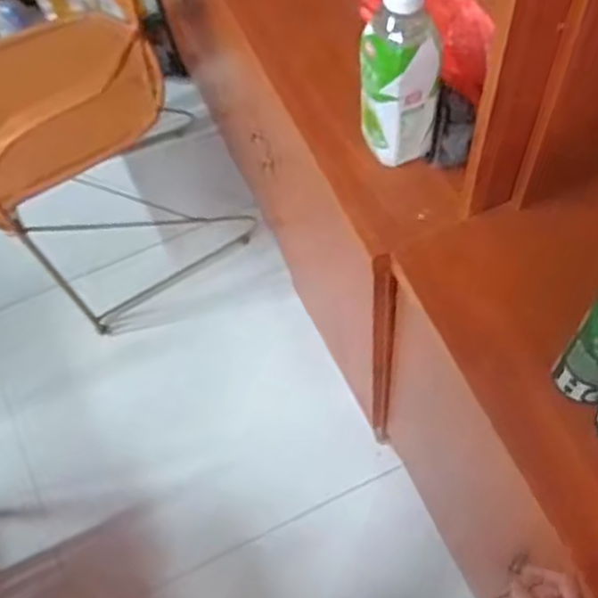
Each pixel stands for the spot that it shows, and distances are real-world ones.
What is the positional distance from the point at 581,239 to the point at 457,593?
0.779 m

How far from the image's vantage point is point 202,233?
1.733 m

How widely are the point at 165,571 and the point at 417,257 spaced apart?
3.246ft

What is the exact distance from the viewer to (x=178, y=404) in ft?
5.302

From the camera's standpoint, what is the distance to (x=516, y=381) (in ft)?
2.284

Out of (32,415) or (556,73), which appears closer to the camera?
(556,73)

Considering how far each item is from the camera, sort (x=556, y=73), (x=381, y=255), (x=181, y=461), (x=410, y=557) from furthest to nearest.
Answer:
(x=181, y=461), (x=410, y=557), (x=381, y=255), (x=556, y=73)

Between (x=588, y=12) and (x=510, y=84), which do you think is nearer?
(x=588, y=12)

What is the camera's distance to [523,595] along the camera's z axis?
0.511 meters

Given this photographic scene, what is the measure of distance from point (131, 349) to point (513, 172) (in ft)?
3.692

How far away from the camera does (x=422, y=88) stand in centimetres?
74.9

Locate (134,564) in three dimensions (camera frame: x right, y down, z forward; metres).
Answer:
(-0.349, 0.576, 1.431)

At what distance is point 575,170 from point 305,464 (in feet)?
3.015

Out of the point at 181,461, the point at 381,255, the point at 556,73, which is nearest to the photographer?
the point at 556,73

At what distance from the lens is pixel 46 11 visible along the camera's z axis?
6.036 ft

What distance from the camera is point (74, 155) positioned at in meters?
1.365

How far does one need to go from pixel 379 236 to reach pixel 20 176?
80.8 cm

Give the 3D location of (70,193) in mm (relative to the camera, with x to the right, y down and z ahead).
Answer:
(-509, -225, 1644)

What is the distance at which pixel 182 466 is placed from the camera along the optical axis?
1550mm

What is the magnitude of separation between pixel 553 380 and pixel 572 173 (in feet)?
0.955

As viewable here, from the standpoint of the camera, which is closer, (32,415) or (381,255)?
(381,255)

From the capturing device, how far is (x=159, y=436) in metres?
1.581

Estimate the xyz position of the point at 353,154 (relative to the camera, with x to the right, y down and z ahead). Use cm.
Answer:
(7.3, -17.5, 87.0)
